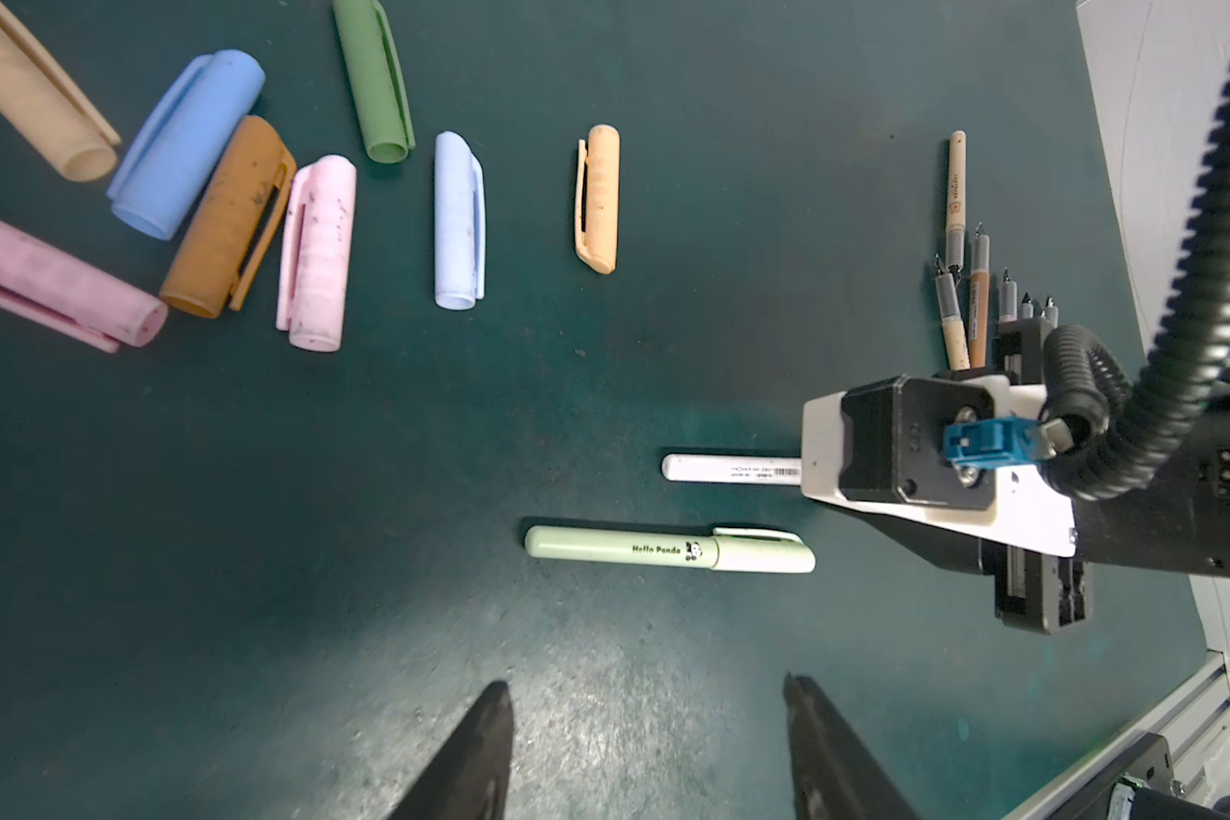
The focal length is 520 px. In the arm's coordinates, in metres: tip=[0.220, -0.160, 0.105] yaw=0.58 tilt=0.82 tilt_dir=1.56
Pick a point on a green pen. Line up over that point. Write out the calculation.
Green pen: at (668, 548)
Spot straight below the gripper: (490, 626)
Error right in the picture ≈ 0.065 m
Error up in the picture ≈ 0.023 m
Picture right, in the arm's axes = (cos(yaw), sin(yaw)) = (cos(0.58), sin(0.58)) = (0.836, 0.548)
Picture up, in the arm's axes = (-sin(yaw), cos(yaw)) = (-0.548, 0.836)
Move = error right × picture right + error up × picture up = 0.065 × (0.836, 0.548) + 0.023 × (-0.548, 0.836) = (0.042, 0.055) m
New position = tip + move = (0.220, -0.160) + (0.042, 0.055) = (0.262, -0.105) m
Length of the move = √(0.042² + 0.055²) = 0.069 m
Lined up to begin with (within 0.02 m)? 0.069 ≥ 0.02, so no
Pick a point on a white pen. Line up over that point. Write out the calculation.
White pen: at (730, 468)
Spot straight below the gripper: (490, 626)
Error right in the picture ≈ 0.097 m
Error up in the picture ≈ 0.053 m
Picture right, in the arm's axes = (cos(yaw), sin(yaw)) = (cos(0.58), sin(0.58)) = (0.836, 0.548)
Picture up, in the arm's axes = (-sin(yaw), cos(yaw)) = (-0.548, 0.836)
Move = error right × picture right + error up × picture up = 0.097 × (0.836, 0.548) + 0.053 × (-0.548, 0.836) = (0.052, 0.097) m
New position = tip + move = (0.220, -0.160) + (0.052, 0.097) = (0.272, -0.063) m
Length of the move = √(0.052² + 0.097²) = 0.110 m
Lined up to begin with (within 0.02 m)? 0.110 ≥ 0.02, so no
